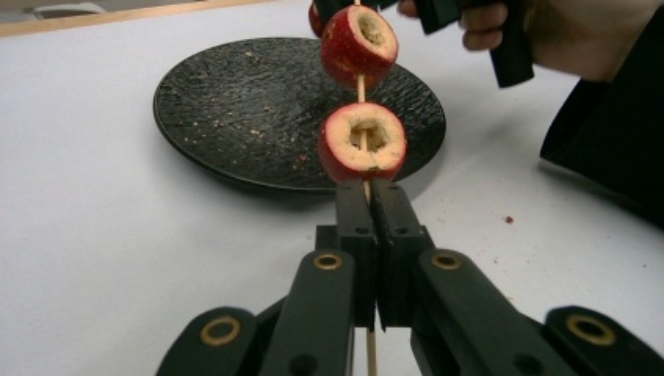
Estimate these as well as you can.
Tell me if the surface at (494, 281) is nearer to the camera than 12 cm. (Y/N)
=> N
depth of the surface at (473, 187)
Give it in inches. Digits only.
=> 9
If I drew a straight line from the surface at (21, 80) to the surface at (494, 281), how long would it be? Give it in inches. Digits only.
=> 14
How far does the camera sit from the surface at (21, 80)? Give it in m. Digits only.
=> 0.26
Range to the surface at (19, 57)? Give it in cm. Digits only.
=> 29
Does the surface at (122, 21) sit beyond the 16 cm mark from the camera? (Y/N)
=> Y
